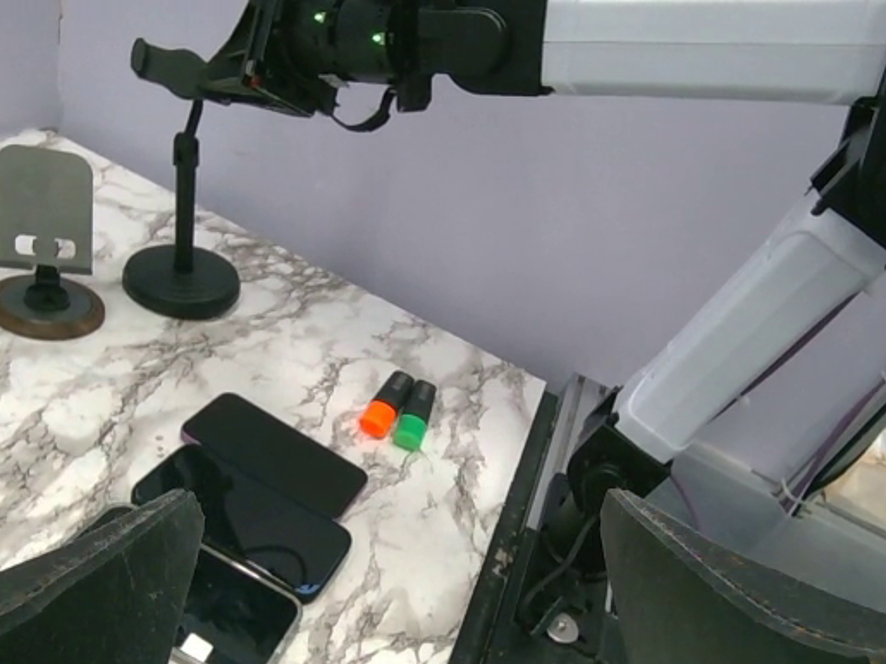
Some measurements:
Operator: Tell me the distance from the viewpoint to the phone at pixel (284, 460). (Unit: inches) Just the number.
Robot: 21.5
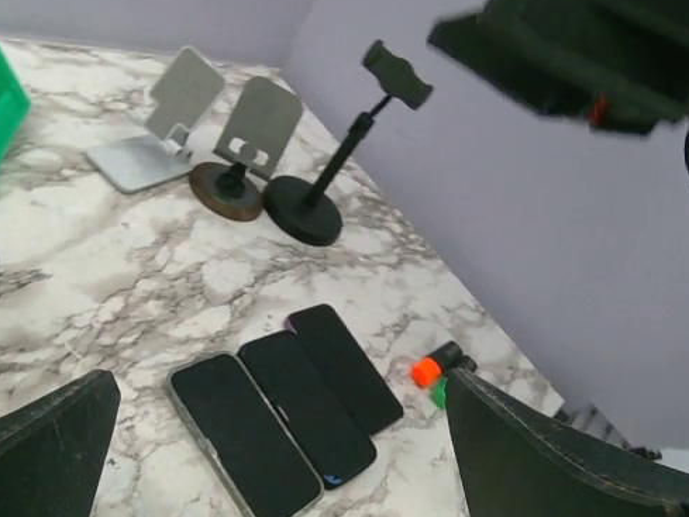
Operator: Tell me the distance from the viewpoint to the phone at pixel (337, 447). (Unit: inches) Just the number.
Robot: 19.2
